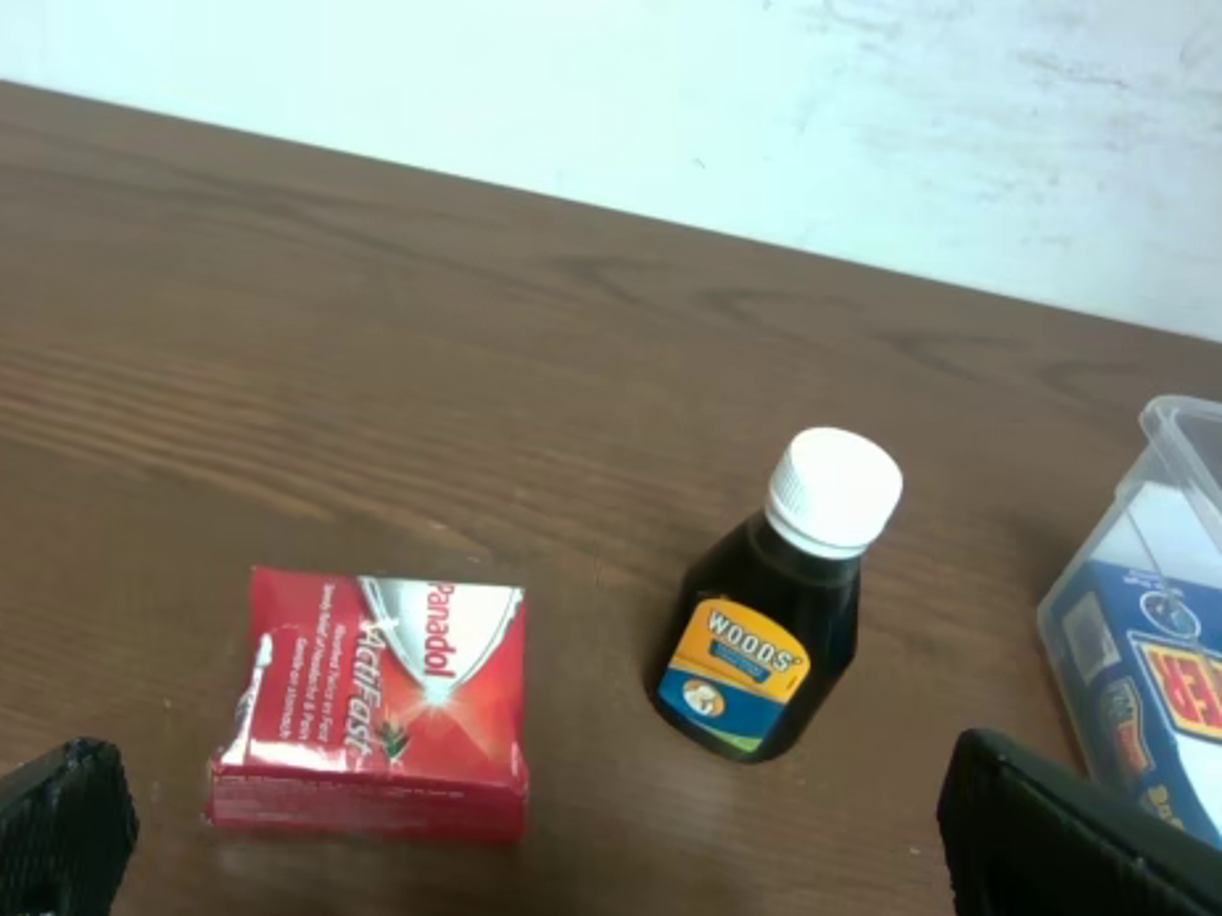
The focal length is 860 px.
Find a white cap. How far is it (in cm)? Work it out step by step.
Location: (835, 489)
Opposite edges: (801, 548), (864, 438)
Size in pixels = sqrt((864 - 801)^2 + (548 - 438)^2) = 127 px
Physical size: about 3.3 cm
Distance from the camera = focal length * physical size / size in pixels = 860 * 3.3 / 127 = 22.3 cm
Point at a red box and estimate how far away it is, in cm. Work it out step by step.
Location: (378, 716)
Opposite edges: (244, 698), (520, 711)
Size in pixels = sqrt((520 - 244)^2 + (711 - 698)^2) = 276 px
Physical size: about 7.6 cm
Distance from the camera = focal length * physical size / size in pixels = 860 * 7.6 / 276 = 23.7 cm
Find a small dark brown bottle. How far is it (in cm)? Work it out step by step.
Location: (758, 655)
Opposite edges: (716, 545), (855, 641)
Size in pixels = sqrt((855 - 716)^2 + (641 - 545)^2) = 169 px
Physical size: about 4.7 cm
Distance from the camera = focal length * physical size / size in pixels = 860 * 4.7 / 169 = 23.9 cm
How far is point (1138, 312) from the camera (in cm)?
58.0
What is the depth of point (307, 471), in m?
0.35
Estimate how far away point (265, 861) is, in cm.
23.3
